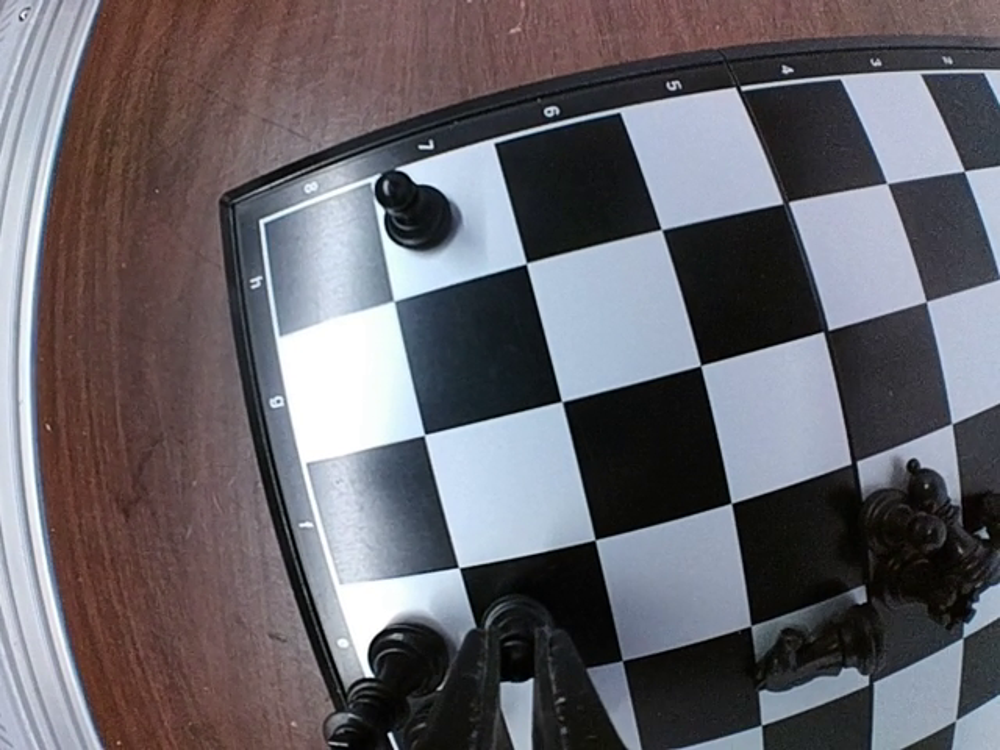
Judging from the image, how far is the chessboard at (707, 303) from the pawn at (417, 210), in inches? The distance is about 2.6 inches.
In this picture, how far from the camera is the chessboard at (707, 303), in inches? 4.4 inches from the camera.
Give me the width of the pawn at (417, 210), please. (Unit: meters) roughly 0.014 meters
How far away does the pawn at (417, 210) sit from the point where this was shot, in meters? 0.109 meters, roughly.
